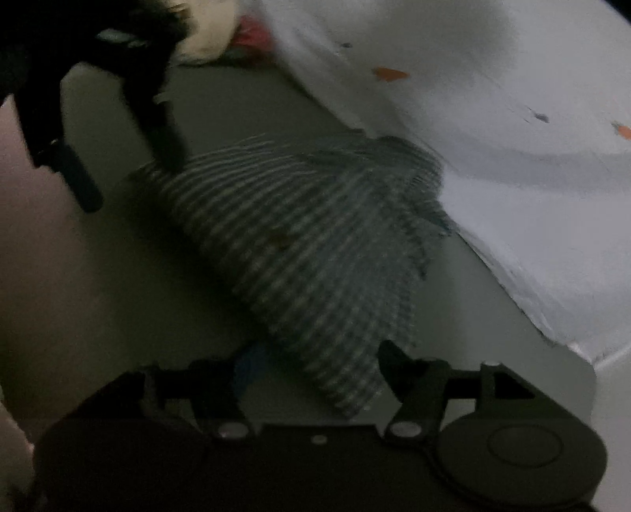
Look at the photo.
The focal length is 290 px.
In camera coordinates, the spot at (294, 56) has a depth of 479 millimetres.
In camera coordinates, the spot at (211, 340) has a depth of 145 millimetres.
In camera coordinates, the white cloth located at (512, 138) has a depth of 383 millimetres.
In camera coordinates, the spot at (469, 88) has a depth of 380 millimetres.
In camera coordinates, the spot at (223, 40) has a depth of 370 millimetres.
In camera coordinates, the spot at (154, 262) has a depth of 149 millimetres.
